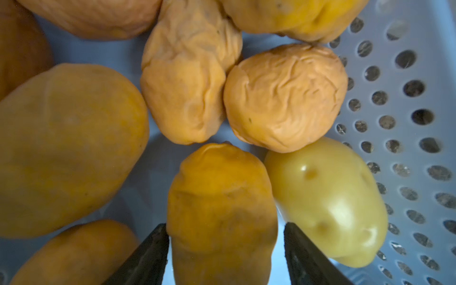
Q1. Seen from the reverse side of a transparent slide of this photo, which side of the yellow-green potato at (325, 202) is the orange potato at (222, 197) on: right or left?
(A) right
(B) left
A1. (A) right

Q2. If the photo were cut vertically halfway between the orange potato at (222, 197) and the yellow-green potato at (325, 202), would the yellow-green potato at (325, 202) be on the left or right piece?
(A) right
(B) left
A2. (A) right

